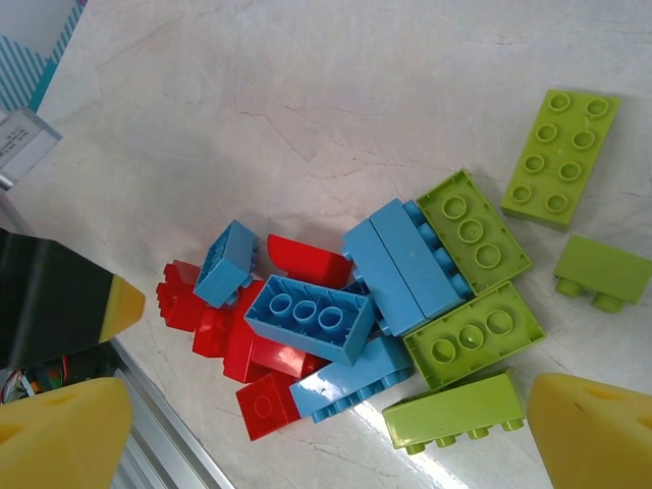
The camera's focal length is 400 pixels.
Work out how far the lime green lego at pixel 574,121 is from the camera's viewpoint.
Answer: The depth is 19.2 cm.
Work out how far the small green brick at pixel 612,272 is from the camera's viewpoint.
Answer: The depth is 16.4 cm.
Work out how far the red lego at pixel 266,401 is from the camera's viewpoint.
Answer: The depth is 24.4 cm.
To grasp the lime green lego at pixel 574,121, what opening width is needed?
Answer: I'd say 3.2 cm.
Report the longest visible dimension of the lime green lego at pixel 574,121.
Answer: About 6.5 cm.
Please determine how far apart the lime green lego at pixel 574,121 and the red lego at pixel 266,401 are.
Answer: I get 22.7 cm.
